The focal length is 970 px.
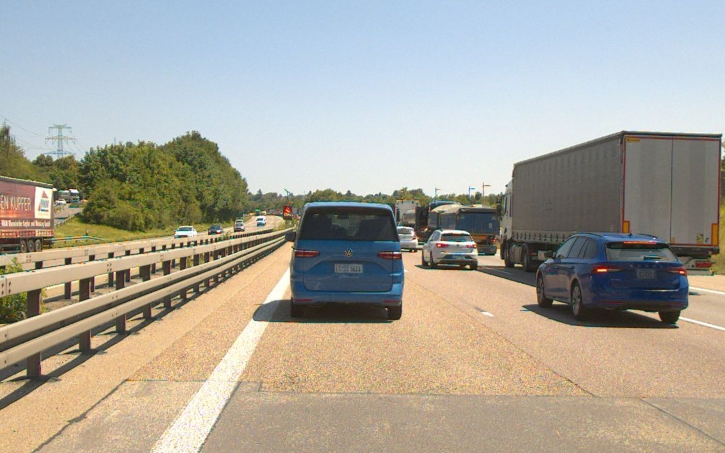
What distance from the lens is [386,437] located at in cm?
694

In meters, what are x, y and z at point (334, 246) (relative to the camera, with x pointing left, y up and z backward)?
(0.44, -0.29, -15.17)

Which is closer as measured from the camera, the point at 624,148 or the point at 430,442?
the point at 430,442

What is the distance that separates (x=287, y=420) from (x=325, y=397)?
107cm

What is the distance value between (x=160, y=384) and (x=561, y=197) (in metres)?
23.3

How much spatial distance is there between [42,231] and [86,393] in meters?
46.7

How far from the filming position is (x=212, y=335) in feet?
43.4

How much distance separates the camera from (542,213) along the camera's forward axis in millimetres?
33242

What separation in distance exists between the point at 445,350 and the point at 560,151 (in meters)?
20.3

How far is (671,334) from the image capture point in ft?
47.9

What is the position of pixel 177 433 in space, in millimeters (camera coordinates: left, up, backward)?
(1348, -1440, -7043)

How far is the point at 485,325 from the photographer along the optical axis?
15428 mm

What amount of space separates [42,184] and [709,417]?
163 ft

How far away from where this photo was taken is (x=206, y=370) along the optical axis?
10.1m

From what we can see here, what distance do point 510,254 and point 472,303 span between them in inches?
765

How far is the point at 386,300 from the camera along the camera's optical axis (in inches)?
598

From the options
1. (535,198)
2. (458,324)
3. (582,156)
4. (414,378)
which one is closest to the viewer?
(414,378)

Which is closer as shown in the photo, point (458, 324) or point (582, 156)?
point (458, 324)

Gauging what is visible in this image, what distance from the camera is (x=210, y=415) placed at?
7701 millimetres

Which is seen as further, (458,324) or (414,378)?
(458,324)

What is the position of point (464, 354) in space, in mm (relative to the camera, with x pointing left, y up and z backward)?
(-1248, -1491, -11833)

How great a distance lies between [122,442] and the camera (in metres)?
6.77

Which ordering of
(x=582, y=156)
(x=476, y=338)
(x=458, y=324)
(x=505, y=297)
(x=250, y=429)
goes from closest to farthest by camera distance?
(x=250, y=429), (x=476, y=338), (x=458, y=324), (x=505, y=297), (x=582, y=156)
